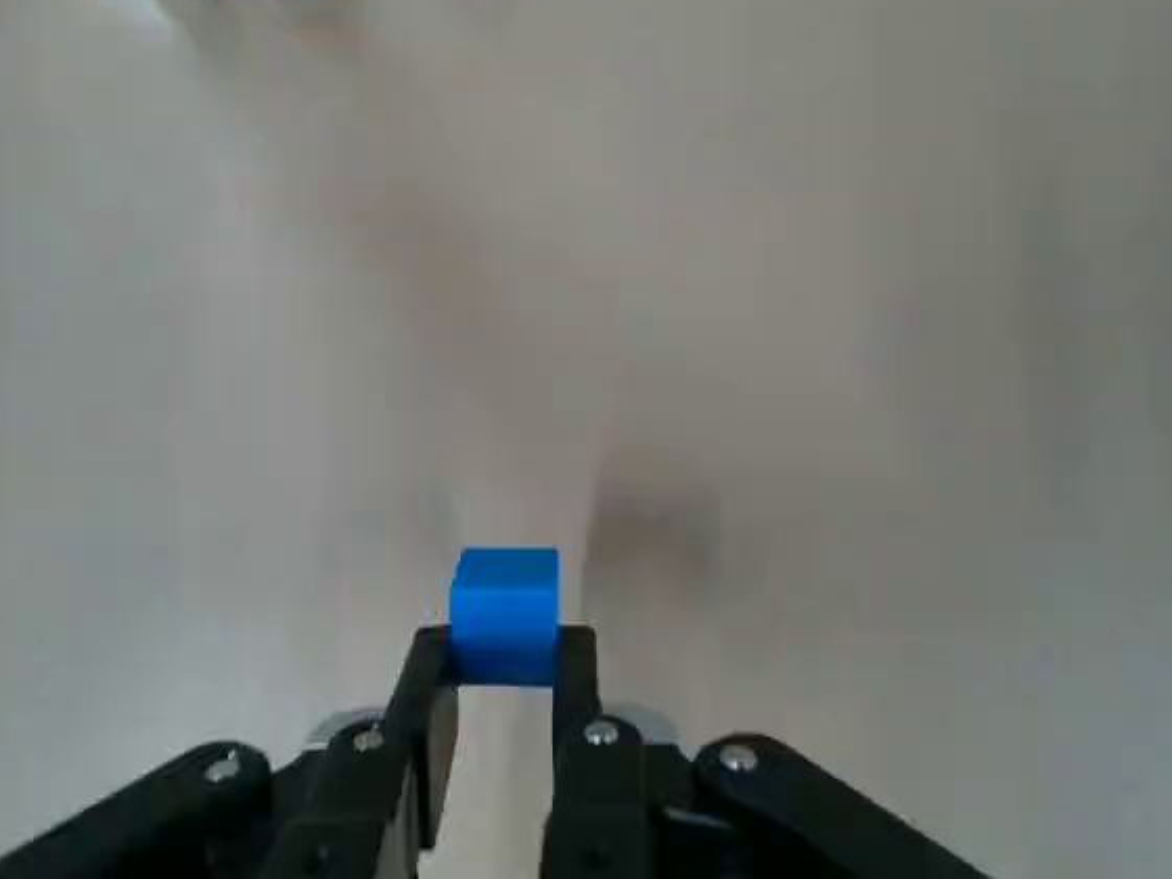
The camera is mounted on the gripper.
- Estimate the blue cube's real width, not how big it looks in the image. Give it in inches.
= 0.8
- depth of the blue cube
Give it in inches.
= 5.8
